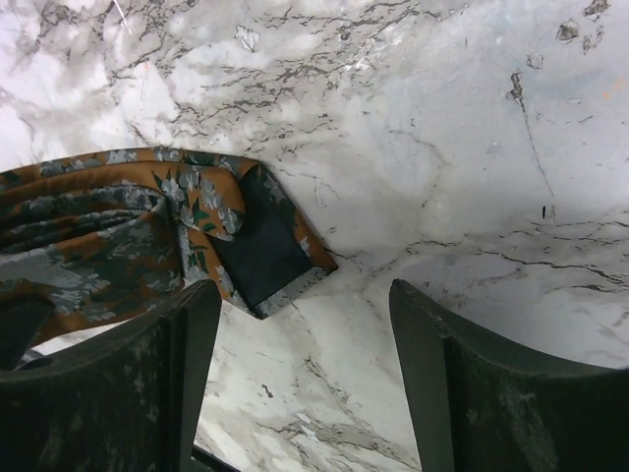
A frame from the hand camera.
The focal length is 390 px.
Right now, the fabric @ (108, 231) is 9 centimetres from the gripper tips.
